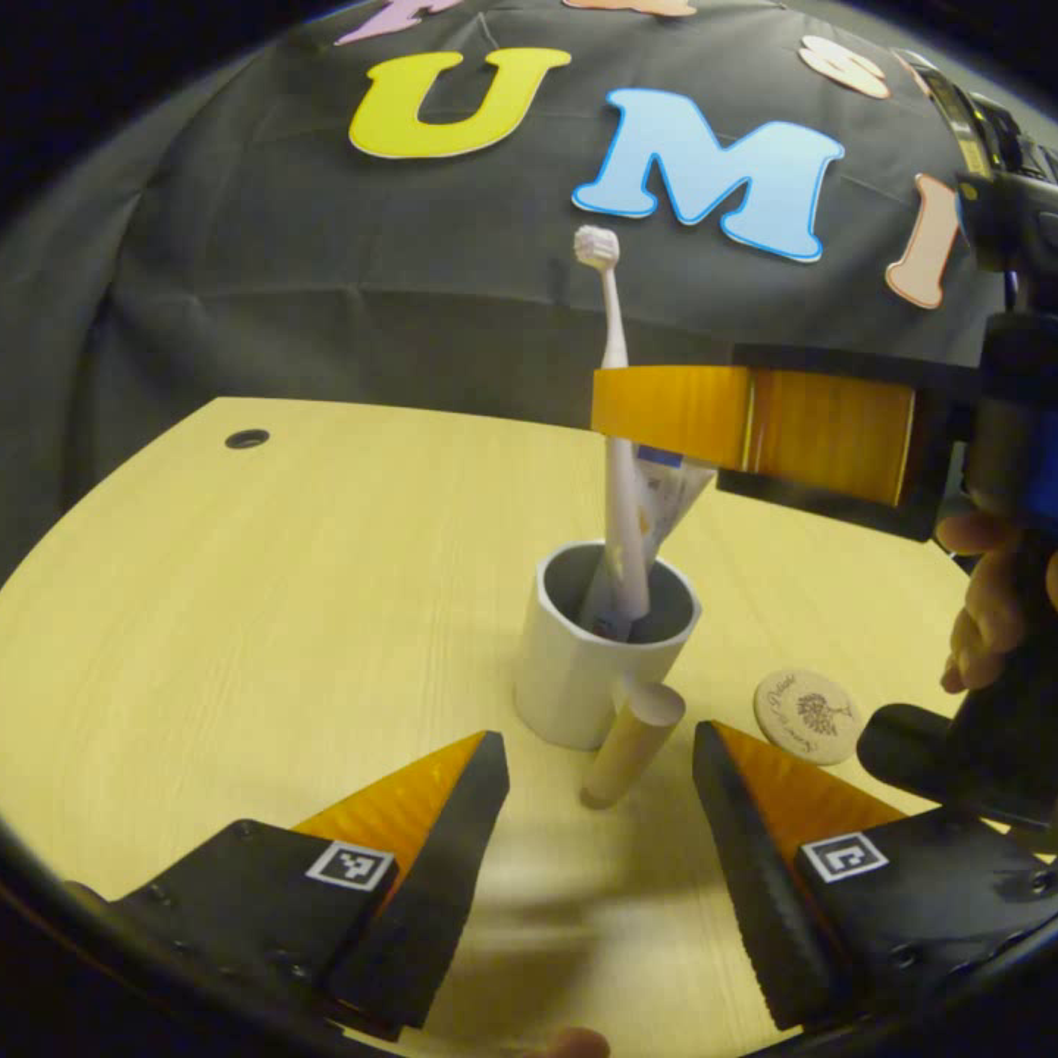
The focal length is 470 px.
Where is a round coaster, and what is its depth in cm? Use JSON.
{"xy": [805, 710], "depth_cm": 32.0}
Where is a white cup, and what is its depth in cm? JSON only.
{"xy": [570, 663], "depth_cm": 21.4}
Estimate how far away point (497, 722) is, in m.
0.26
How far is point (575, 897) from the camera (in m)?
0.17
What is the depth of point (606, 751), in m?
0.20
